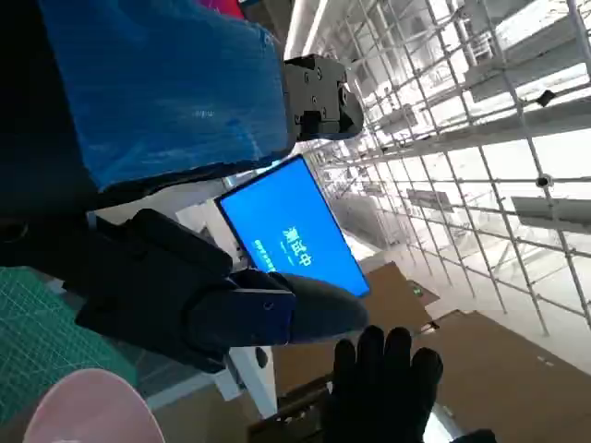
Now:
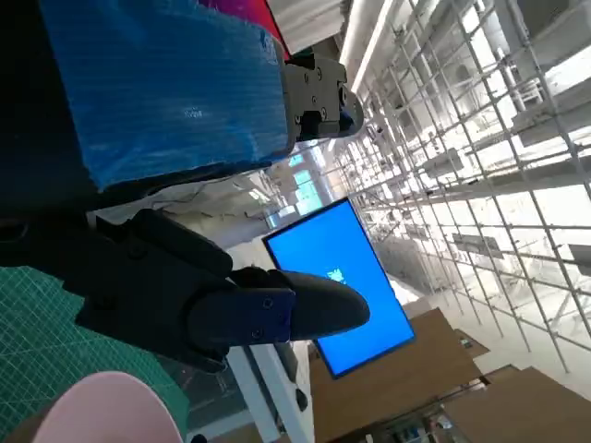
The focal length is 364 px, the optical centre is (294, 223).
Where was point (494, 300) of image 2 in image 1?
[444, 251]
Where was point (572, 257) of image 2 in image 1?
[513, 209]
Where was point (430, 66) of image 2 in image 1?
[386, 18]
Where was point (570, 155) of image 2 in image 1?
[516, 110]
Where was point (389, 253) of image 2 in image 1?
[346, 210]
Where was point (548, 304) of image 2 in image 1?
[491, 252]
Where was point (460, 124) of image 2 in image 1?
[415, 79]
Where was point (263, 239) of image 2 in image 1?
[216, 199]
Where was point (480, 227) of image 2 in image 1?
[433, 182]
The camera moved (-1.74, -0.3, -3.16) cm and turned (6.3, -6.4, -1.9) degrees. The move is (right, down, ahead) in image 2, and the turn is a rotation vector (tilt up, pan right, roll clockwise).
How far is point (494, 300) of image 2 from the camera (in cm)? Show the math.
In image 1: (444, 251)
Lens distortion: small
With the camera's turn undone = (444, 251) rotated by (-6.3, 6.4, 1.9) degrees = (495, 301)
Parallax in x = 495 - 494 = 1 px, too small to triangulate
Depth ≈ 440.4 cm
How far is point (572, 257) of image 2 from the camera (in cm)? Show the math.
In image 1: (513, 209)
Lens distortion: small
With the camera's turn undone = (513, 209) rotated by (-6.3, 6.4, 1.9) degrees = (573, 258)
Parallax in x = 573 - 572 = 1 px, too small to triangulate
Depth ≈ 304.4 cm
